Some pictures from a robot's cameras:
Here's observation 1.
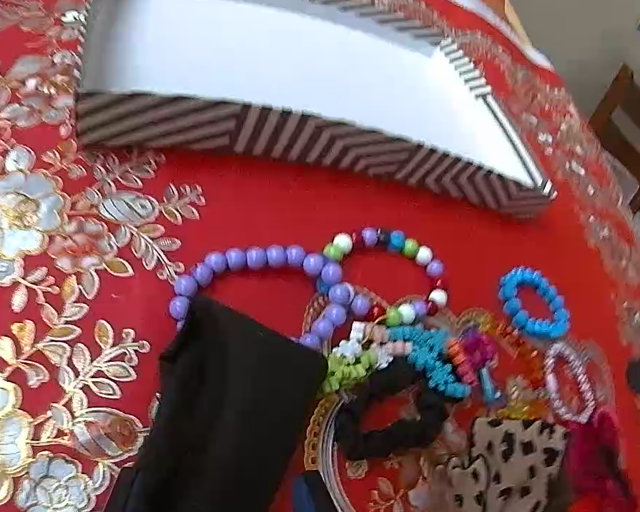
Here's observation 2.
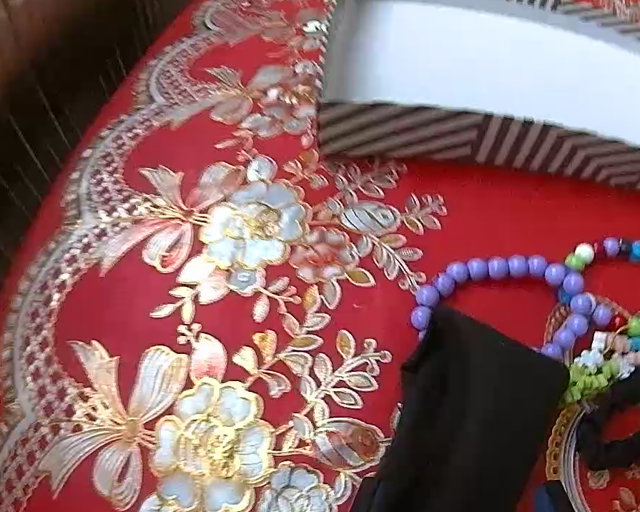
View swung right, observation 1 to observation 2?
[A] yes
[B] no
B
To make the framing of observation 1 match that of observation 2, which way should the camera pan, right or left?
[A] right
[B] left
B
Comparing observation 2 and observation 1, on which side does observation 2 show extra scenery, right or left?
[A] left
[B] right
A
